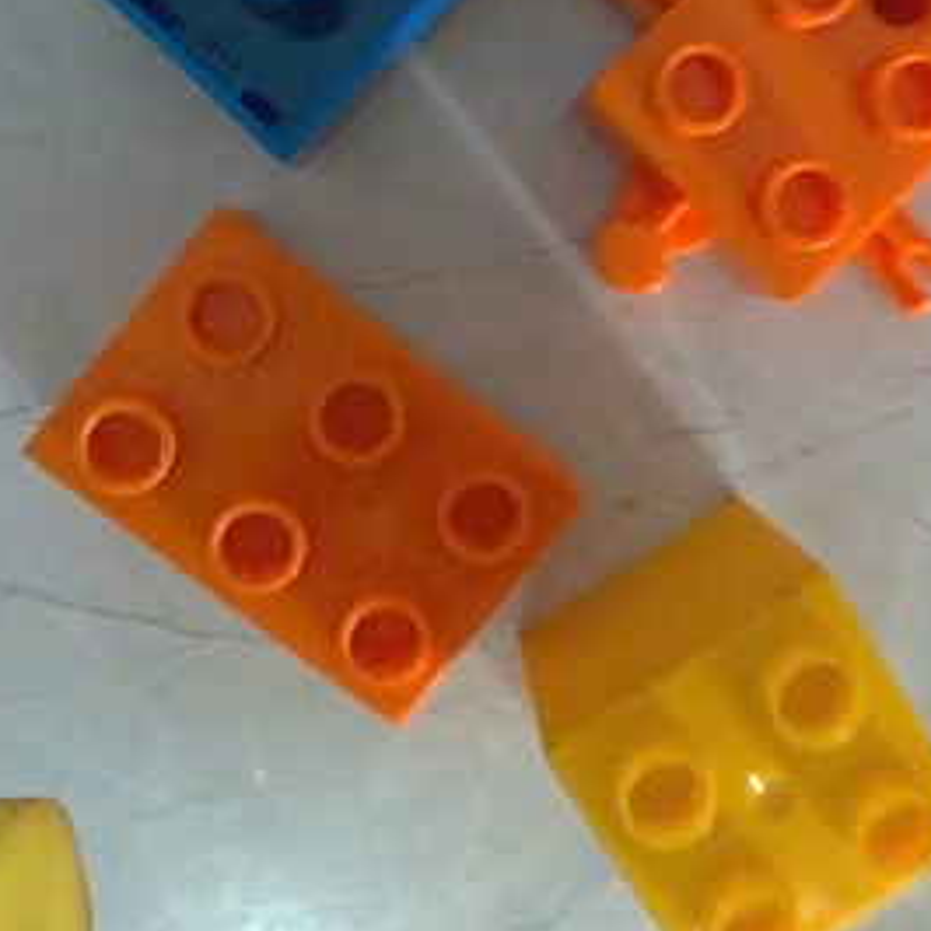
Does the orange brick @ (250,428) measure wider than 2 cm across? Yes or no?
yes
Give me a length estimate for the orange brick @ (250,428). (in centimetres) Number only.
4.6
What distance is the orange brick @ (250,428) from the camera at, in centimetres? Number only.
13.7
How far away does the yellow brick @ (729,733) sit from the point where this was shot, in centimetres? Number only.
12.7
